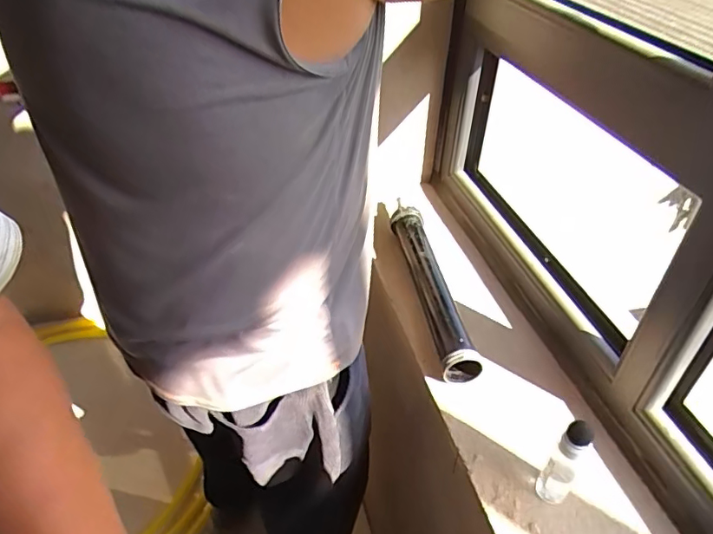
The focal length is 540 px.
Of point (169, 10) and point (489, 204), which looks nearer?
point (169, 10)

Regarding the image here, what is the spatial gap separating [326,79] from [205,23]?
10.9cm

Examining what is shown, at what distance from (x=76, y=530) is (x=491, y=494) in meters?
0.494

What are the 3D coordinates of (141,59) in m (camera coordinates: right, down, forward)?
(-0.158, -0.152, 0.393)

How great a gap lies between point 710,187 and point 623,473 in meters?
0.381

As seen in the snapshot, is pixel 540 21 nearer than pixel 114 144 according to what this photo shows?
No

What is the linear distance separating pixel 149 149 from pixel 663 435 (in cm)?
66.3

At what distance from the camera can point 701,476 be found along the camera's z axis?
0.619 metres

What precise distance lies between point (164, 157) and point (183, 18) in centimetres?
11.2

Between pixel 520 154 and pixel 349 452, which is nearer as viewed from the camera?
pixel 349 452

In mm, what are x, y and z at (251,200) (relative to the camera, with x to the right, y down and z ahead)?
(-96, -61, 492)

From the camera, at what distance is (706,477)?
61.7cm

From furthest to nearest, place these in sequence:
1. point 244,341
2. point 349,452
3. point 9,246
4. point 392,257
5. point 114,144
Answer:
point 392,257, point 349,452, point 244,341, point 114,144, point 9,246

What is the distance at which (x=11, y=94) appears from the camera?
1471mm

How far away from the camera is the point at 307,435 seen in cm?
76.8

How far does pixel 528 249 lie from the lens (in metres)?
0.923

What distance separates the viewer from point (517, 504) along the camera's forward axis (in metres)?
0.645

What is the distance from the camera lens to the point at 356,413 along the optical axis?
0.772m

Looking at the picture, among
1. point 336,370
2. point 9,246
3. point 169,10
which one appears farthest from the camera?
point 336,370

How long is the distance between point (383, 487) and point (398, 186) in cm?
70.0

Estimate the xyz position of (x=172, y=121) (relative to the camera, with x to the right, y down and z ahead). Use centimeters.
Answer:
(-14.5, -11.5, 42.2)

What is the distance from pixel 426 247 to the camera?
3.076ft

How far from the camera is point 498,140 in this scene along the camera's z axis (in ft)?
3.978
